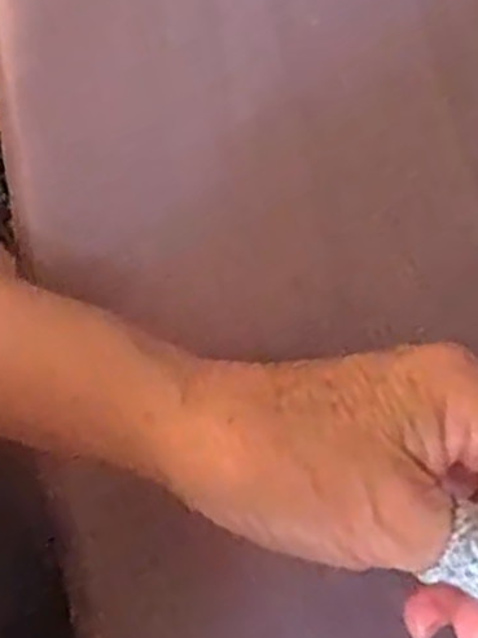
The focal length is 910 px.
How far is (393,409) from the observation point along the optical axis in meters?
0.25

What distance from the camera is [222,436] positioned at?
247mm

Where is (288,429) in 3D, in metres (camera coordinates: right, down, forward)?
(0.012, 0.028, 0.245)

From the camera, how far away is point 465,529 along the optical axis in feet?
0.82

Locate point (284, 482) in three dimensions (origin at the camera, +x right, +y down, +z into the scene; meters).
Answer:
(0.011, 0.041, 0.243)

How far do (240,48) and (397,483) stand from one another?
7.05 inches

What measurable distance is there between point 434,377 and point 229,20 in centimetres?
16.7

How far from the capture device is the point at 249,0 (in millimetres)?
346

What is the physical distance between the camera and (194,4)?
1.118ft

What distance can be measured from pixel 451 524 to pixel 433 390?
0.112 feet

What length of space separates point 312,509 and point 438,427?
4.0 centimetres

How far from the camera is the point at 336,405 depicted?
0.818ft

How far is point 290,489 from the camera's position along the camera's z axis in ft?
0.80

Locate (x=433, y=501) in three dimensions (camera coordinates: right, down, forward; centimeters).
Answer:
(5.0, 4.7, 25.0)

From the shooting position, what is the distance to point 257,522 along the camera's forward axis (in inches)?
9.89

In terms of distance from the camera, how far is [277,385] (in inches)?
9.95

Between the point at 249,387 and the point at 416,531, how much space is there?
0.06 m

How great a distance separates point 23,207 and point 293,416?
0.458ft
